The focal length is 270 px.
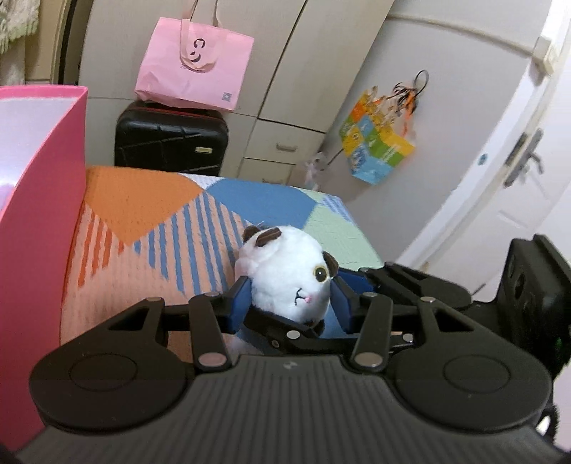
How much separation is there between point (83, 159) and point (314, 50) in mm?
927

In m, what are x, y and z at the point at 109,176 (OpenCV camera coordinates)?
(-0.204, -0.050, 0.250)

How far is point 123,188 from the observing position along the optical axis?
25.0 centimetres

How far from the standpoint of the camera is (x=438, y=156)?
670 millimetres

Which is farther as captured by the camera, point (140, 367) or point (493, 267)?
point (493, 267)

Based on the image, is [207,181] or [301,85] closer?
[207,181]

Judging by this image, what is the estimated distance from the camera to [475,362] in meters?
0.050

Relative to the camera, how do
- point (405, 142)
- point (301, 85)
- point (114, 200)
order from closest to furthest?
1. point (114, 200)
2. point (405, 142)
3. point (301, 85)

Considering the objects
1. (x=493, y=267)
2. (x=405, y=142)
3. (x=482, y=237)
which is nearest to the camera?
(x=405, y=142)

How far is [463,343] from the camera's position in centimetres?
5.9

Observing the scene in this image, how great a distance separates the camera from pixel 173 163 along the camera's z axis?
73.4cm

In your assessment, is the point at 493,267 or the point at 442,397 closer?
the point at 442,397

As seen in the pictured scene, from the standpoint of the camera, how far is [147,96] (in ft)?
2.101

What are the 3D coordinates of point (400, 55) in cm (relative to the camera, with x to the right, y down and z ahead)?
(42.7, -62.7, 80.3)

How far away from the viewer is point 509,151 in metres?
0.555

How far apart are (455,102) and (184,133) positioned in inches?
31.35

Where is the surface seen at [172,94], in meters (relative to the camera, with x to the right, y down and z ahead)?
(-0.336, -0.366, 0.657)

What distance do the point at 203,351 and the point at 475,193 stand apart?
0.820 m

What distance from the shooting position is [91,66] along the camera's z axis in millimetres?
581

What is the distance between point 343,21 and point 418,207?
2.438ft

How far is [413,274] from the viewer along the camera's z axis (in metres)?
0.199

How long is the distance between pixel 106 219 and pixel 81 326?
11.1 cm

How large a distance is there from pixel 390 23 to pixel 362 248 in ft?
3.477
